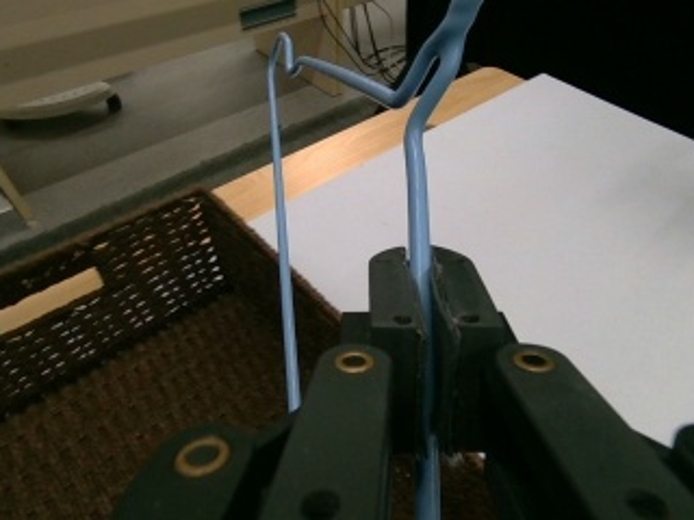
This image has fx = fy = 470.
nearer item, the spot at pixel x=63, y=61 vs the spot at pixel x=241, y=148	the spot at pixel x=63, y=61
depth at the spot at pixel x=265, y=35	2.02 meters
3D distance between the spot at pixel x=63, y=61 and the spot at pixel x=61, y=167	0.42 meters
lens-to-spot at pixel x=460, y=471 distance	0.24 meters
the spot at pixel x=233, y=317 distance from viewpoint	0.42 meters
